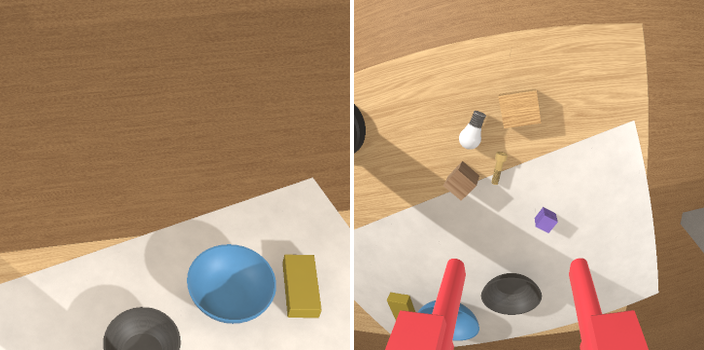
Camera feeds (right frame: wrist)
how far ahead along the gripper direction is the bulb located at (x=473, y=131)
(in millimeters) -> 206 mm
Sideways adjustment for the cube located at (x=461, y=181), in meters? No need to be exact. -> left by 0.07 m
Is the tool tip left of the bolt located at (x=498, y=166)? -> no
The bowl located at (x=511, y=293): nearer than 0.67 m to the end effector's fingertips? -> yes
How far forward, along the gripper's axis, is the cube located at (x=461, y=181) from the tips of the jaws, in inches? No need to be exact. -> 8 in
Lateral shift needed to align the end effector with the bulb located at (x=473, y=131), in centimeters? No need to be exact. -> left by 5 cm
